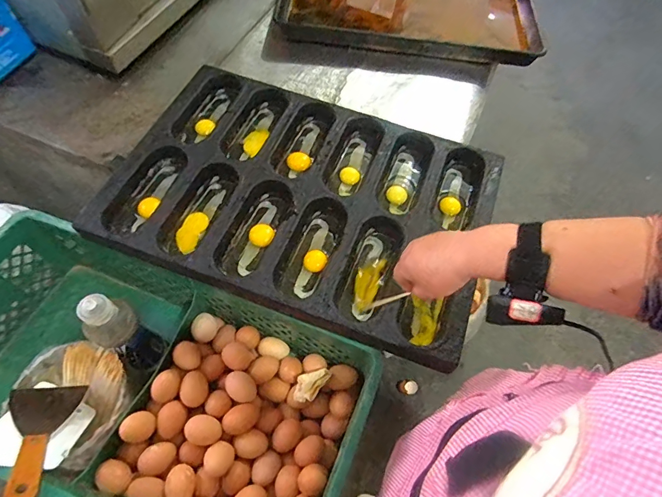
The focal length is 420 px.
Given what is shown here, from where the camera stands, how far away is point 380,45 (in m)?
0.94

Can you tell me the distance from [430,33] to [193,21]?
0.60 meters

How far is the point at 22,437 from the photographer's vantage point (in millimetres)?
571

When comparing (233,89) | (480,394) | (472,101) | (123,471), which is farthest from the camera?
(472,101)

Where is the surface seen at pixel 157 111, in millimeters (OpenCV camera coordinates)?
(-361, -286, 889)

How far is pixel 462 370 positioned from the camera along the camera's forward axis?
133.8 cm

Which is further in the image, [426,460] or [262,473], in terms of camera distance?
[262,473]

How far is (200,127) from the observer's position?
0.78 m

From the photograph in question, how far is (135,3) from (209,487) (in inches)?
36.38

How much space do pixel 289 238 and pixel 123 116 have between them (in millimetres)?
484

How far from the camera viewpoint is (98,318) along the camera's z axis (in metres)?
0.59

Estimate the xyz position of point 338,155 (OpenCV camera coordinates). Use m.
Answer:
(0.015, -0.167, 0.751)

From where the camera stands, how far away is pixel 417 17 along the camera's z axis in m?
1.04

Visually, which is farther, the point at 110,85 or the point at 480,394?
the point at 110,85

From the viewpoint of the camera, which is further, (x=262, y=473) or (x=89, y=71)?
(x=89, y=71)

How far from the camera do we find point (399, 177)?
2.463 feet

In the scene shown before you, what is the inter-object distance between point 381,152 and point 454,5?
518 millimetres

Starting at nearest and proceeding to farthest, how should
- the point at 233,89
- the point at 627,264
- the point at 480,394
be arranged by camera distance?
the point at 627,264
the point at 480,394
the point at 233,89

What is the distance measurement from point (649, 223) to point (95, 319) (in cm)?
65.5

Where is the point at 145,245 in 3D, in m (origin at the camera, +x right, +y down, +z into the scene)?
(-0.275, -0.005, 0.634)

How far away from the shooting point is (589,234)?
0.36 meters

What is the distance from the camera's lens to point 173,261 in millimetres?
626

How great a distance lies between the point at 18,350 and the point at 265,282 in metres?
0.52
